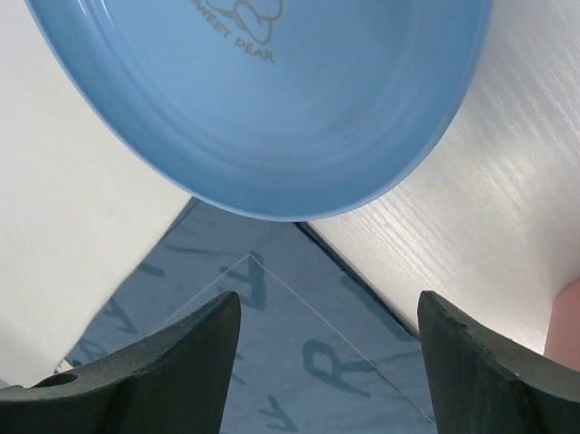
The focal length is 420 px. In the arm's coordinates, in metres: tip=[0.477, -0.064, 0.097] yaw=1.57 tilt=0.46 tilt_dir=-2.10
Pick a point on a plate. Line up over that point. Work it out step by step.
Plate: pixel (285, 98)
Going straight down, the gripper lands at: (391, 195)
Offset right in the image ~ -0.053 m
Offset up in the image ~ 0.041 m
Image right, in the arm's axes = (cos(yaw), sin(yaw)) = (cos(1.57), sin(1.57)) = (0.001, 1.000)
Image up, in the arm's axes = (-sin(yaw), cos(yaw)) = (-1.000, 0.001)
Move = offset right * image right + offset up * image up = -0.053 * (0.001, 1.000) + 0.041 * (-1.000, 0.001) = (-0.041, -0.053) m
Goal = tip + move = (0.477, -0.064) + (-0.041, -0.053) = (0.436, -0.117) m
Distance to move = sqrt((-0.041)**2 + (-0.053)**2) = 0.067 m
Lined up before moving (within 0.02 m)? 0.067 >= 0.02, so no
